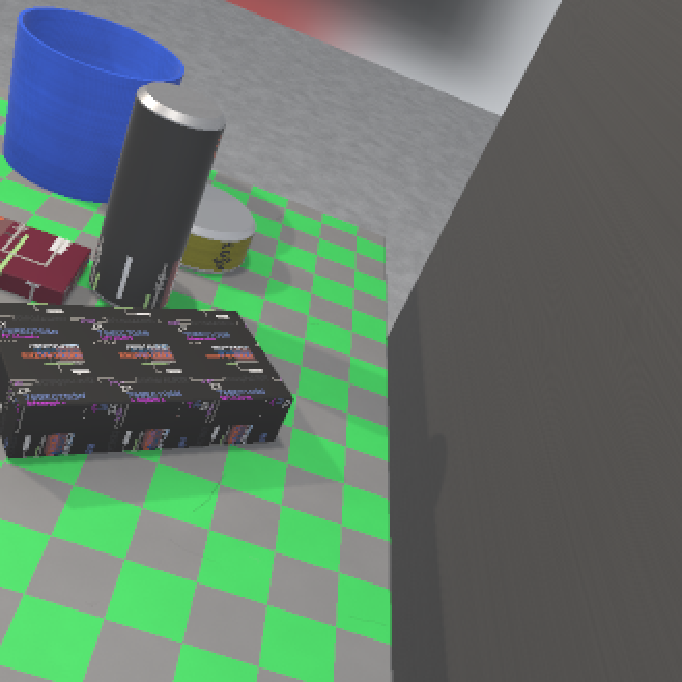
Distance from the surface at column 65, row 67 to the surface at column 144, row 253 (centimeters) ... 16.1
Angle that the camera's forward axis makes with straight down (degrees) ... 61
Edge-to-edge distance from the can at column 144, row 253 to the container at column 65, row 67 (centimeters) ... 8.7
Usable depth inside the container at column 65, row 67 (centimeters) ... 9.8
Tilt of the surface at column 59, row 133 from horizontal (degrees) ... 87
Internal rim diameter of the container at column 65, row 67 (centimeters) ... 11.6
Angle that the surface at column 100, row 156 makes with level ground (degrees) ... 87
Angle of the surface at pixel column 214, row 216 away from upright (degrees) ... 90
